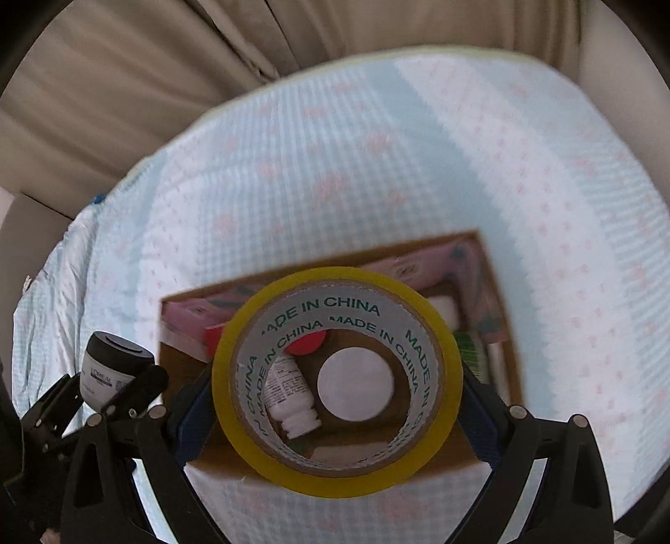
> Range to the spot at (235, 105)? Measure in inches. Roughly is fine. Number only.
18
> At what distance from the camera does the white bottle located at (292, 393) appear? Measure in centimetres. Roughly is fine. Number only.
23
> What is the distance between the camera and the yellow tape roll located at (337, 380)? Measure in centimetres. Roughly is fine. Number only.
22
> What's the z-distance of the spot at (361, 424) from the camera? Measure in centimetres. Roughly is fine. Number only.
23
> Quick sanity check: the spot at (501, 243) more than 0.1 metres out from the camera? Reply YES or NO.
YES
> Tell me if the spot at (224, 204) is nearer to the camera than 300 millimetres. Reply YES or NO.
NO
